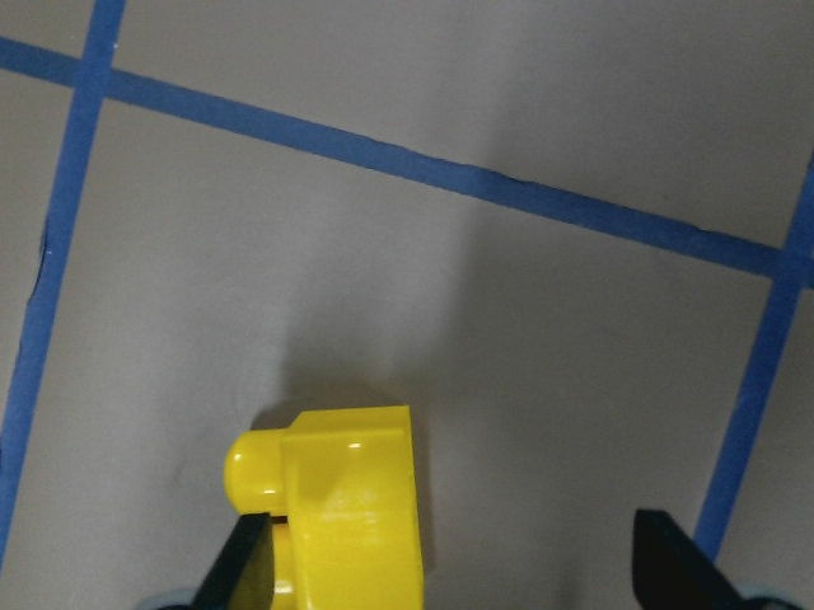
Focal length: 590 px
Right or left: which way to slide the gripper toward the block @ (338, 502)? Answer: Left.
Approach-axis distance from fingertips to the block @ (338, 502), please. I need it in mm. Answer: Approx. 6 millimetres.
